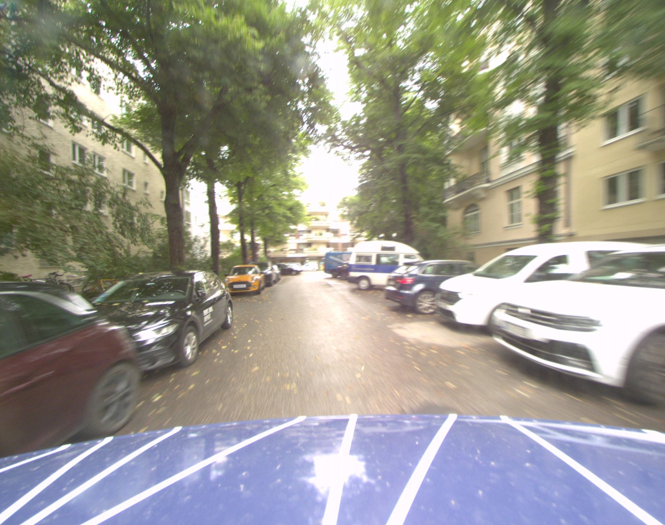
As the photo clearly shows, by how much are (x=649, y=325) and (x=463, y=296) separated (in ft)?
9.51

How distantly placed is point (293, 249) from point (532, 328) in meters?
56.4

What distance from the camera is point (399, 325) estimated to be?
23.3 feet

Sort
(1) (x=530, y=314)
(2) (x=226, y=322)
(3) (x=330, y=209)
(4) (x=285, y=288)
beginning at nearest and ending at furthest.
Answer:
(1) (x=530, y=314)
(2) (x=226, y=322)
(4) (x=285, y=288)
(3) (x=330, y=209)

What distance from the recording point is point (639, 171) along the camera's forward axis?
1075 cm

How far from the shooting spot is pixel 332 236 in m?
56.5

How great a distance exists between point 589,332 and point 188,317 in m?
5.37

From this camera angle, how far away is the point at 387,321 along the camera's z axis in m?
7.58

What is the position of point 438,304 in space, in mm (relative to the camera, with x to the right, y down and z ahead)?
(2248, 902, 6019)

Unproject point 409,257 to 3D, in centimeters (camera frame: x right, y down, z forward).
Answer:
(356, -20, 1314)

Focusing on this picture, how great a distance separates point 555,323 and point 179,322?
4.93 metres

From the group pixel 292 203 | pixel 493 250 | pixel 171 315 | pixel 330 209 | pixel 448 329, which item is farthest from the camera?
pixel 330 209

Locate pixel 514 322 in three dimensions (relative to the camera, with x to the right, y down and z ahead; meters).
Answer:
(2.40, 0.79, 3.66)

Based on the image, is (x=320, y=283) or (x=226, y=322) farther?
(x=320, y=283)

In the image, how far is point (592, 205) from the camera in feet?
41.2

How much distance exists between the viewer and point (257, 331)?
7287 mm

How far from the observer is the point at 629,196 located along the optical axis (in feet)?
43.4

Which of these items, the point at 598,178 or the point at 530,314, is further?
the point at 598,178

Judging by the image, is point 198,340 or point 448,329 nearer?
point 198,340

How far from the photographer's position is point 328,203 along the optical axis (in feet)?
187

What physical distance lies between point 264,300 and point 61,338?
33.5 feet

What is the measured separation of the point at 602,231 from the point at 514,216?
657cm

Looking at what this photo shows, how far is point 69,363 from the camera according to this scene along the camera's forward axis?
2.50 meters
